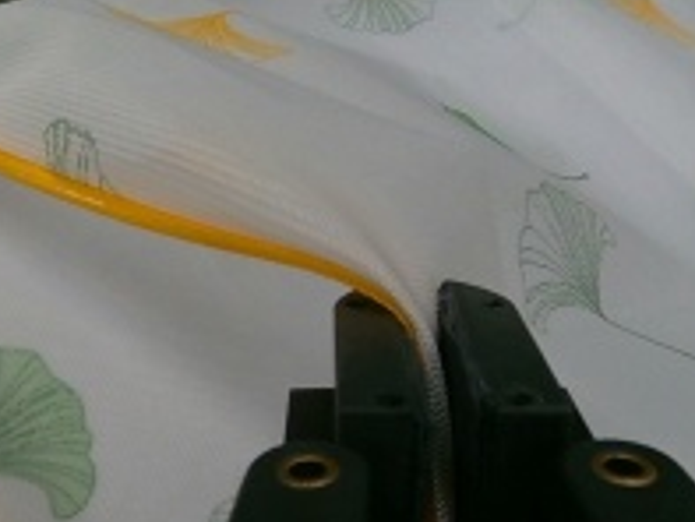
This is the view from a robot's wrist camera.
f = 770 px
- Where along the depth axis is the spot at pixel (562, 79), counting from the camera?
[A] 178 mm
[B] 299 mm
- B
- In this picture, how far from the camera is the spot at pixel (305, 477)?
[A] 30 mm
[B] 73 mm
[C] 47 mm
- B
- quick q: the spot at pixel (636, 231) under 400 mm from the cam?
[A] Yes
[B] No
- A
- In this picture, how far from the camera is the spot at pixel (160, 47)?
[A] 42 mm
[B] 20 mm
[C] 189 mm
[D] 89 mm
- C
- In terms of distance from the camera, by what margin does the spot at pixel (160, 22) exceed the spot at pixel (139, 280)?
[A] 33 mm
[B] 17 mm
[C] 121 mm
[D] 63 mm
- D
- Judge whether the spot at pixel (636, 336) lies more than 100 mm away from the camera.
[A] Yes
[B] No
- A
